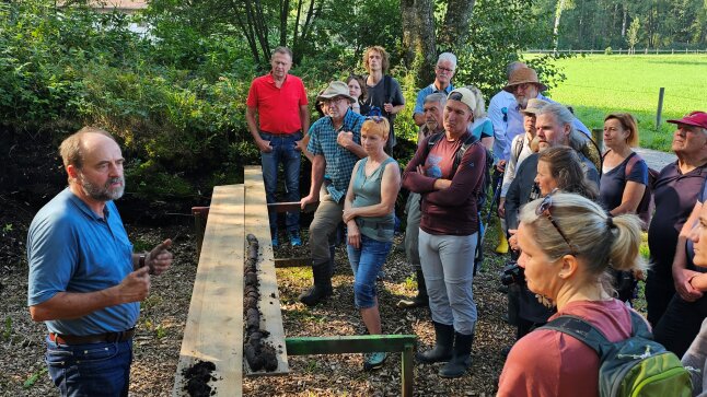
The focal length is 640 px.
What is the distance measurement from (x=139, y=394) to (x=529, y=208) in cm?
346

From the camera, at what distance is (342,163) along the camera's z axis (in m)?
5.74

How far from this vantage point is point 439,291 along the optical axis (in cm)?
473

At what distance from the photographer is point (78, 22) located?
11.6m

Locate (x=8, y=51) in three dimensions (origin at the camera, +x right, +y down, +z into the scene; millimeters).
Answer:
(-4605, -1956, 8562)

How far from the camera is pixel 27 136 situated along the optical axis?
7.90 meters

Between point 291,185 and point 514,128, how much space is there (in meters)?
2.60

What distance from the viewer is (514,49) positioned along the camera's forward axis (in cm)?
1155

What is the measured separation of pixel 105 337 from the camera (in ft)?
9.96

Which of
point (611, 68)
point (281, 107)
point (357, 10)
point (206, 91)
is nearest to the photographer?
point (281, 107)

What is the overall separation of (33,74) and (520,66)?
6035 millimetres

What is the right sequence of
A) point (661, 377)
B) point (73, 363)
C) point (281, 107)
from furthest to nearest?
1. point (281, 107)
2. point (73, 363)
3. point (661, 377)

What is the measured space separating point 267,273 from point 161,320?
5.69 feet

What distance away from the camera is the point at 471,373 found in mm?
4785

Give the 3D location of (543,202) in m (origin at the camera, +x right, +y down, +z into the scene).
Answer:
(0.62, 0.01, 2.09)

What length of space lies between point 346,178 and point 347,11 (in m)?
7.87

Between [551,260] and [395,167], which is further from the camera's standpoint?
[395,167]

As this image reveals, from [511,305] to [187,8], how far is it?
35.4ft

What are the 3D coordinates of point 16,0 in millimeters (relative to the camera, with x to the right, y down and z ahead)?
(-6470, -3808, 12344)

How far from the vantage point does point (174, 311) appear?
592 centimetres

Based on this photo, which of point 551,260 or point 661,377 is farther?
point 551,260

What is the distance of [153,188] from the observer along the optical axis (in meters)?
7.72

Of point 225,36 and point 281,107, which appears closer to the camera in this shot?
point 281,107
